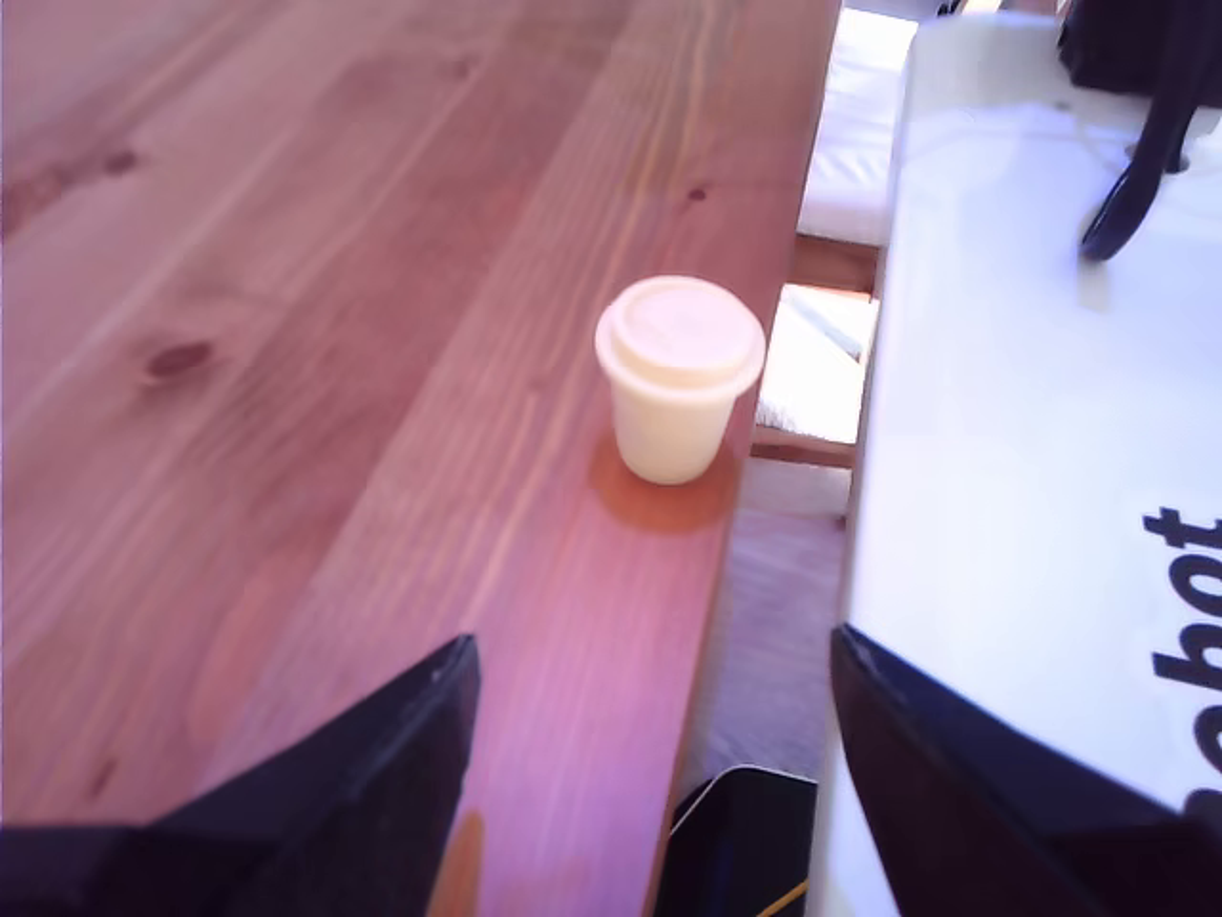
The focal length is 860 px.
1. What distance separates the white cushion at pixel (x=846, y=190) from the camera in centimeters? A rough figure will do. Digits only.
72
